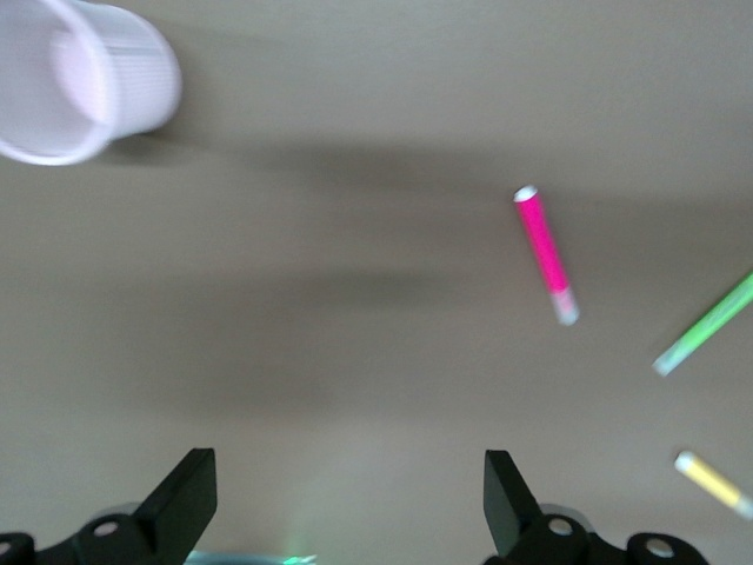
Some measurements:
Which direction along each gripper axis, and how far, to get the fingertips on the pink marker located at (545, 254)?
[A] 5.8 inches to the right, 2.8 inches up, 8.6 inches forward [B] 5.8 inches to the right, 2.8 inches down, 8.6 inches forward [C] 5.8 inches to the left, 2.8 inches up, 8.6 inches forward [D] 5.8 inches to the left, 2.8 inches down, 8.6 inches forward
A
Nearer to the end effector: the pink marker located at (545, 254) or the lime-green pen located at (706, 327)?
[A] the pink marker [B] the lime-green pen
A
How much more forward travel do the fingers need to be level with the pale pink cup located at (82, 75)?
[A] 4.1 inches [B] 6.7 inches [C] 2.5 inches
B
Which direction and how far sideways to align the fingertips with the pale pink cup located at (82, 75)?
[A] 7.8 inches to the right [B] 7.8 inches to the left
B
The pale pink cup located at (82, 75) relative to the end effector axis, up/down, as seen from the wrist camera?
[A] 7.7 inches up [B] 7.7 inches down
A
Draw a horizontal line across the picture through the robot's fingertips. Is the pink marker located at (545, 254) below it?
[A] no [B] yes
A
